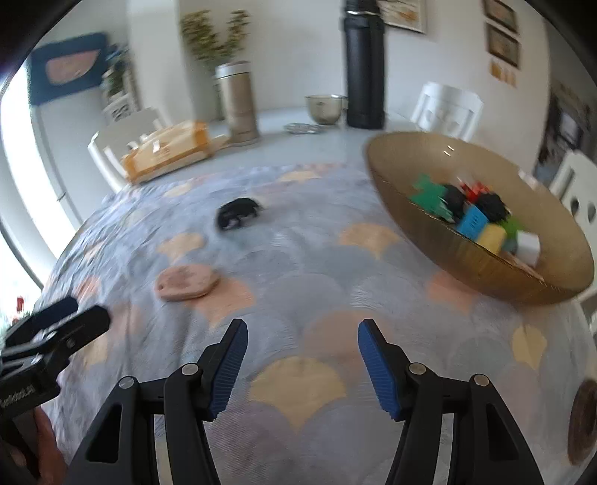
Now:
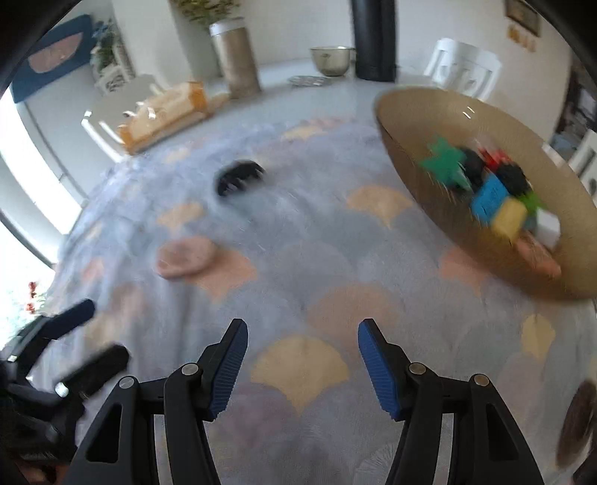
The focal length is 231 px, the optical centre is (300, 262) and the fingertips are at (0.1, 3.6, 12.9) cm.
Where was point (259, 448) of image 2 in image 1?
[254, 467]
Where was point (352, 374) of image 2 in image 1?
[349, 391]
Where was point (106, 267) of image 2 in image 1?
[104, 287]
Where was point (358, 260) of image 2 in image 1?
[350, 288]
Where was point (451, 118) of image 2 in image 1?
[434, 158]
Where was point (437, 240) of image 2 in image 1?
[424, 268]
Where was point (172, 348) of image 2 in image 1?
[168, 366]
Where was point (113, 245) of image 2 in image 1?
[112, 267]
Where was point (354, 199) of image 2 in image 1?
[346, 235]
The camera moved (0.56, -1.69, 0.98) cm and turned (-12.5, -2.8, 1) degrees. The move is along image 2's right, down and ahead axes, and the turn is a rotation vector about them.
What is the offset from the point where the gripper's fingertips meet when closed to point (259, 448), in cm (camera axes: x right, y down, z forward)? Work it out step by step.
In image 1: (254, 467)
Lens distortion: too large to triangulate
Depth by eye ≈ 10.2 cm
Right of the camera ≈ -2.4 cm
Down from the camera ≈ 11.0 cm
Offset = (right, down, depth) - fingertips = (-2.4, 11.0, 10.2) - (0.1, 3.6, 12.9) = (-2.5, 7.4, -2.7) cm
Between the fingers? no
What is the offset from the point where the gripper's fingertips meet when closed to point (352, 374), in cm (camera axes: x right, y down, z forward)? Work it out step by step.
In image 1: (349, 391)
Lens distortion: too large to triangulate
Depth by eye ≈ 12.0 cm
Right of the camera ≈ 3.0 cm
Down from the camera ≈ 6.5 cm
Offset = (right, down, depth) - fingertips = (3.0, 6.5, 12.0) - (0.1, 3.6, 12.9) = (2.9, 2.9, -0.9) cm
Between the fingers? no
